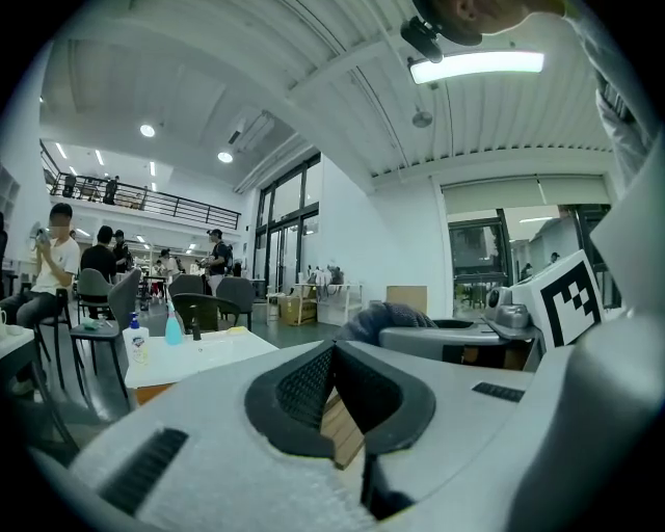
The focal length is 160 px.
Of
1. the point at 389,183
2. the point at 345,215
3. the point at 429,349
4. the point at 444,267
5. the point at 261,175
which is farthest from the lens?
the point at 261,175

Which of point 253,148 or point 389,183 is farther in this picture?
point 253,148

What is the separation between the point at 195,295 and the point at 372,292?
7.768ft

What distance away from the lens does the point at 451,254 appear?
1.947 meters

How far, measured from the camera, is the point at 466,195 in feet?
6.447

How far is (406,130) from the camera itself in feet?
5.020

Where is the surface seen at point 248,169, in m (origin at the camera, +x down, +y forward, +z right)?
(-3.715, 5.197, -3.286)

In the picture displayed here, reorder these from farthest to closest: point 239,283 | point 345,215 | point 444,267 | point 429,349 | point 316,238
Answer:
1. point 316,238
2. point 345,215
3. point 444,267
4. point 239,283
5. point 429,349

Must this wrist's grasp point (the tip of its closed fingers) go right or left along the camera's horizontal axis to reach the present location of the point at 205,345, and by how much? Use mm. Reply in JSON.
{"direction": "left", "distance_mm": 625}

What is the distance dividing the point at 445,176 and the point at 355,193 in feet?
5.336

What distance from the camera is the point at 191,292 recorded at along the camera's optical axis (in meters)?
1.479

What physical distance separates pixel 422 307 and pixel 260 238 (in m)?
5.425

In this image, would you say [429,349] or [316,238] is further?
[316,238]

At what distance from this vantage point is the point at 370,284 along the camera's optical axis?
260.9 cm

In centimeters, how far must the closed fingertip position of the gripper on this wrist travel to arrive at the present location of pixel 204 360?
72.2

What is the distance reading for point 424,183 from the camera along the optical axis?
2180 mm

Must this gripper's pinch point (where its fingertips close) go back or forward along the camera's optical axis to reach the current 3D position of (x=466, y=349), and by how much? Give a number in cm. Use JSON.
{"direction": "back", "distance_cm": 2.4}

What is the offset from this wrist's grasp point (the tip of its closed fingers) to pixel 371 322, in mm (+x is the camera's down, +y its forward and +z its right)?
(7, 44, 32)

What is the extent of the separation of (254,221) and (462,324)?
20.994ft

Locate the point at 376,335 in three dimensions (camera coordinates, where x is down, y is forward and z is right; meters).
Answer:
(0.072, 0.148, 0.045)

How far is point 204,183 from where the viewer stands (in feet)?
15.182

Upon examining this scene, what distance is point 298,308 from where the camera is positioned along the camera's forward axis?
2683 mm

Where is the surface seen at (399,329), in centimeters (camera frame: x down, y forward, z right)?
(6.2, 13.4, 6.3)

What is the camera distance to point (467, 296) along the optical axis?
193.7 cm

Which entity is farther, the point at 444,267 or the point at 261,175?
the point at 261,175

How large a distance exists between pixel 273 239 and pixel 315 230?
175.1 centimetres

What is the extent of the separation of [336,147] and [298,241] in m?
2.775
